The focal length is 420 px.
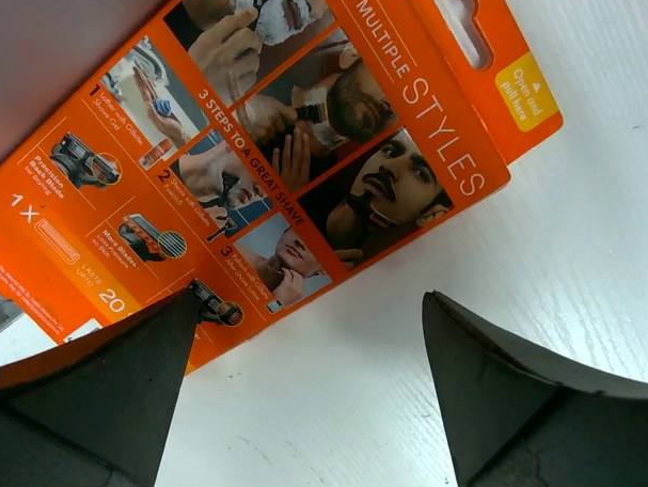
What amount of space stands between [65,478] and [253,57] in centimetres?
10.9

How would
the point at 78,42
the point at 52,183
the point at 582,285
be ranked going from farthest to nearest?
the point at 582,285
the point at 52,183
the point at 78,42

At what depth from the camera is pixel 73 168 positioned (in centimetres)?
13.7

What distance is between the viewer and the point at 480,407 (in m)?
0.095

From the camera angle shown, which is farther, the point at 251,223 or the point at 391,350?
the point at 391,350

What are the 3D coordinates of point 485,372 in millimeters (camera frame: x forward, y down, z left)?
(92, 29, -36)

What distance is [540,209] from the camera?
0.153 m

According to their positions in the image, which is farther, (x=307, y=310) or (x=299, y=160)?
(x=307, y=310)

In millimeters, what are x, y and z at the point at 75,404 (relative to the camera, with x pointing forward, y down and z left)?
(77, 30, 47)

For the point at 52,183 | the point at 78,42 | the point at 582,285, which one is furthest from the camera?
the point at 582,285

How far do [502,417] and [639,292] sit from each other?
11.7 centimetres

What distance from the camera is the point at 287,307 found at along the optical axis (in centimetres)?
14.8

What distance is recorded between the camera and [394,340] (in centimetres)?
17.8

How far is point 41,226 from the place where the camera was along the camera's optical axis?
0.147 metres

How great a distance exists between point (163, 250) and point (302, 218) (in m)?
0.051

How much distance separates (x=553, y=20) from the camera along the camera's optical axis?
13.2 centimetres

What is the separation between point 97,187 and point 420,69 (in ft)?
0.355

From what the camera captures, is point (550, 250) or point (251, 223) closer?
point (251, 223)

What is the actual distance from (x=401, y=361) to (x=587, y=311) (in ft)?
0.253

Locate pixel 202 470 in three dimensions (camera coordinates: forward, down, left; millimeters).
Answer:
(218, 119, 64)

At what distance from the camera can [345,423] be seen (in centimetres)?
19.7

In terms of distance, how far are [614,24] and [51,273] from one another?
0.208 metres

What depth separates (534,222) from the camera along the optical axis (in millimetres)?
155
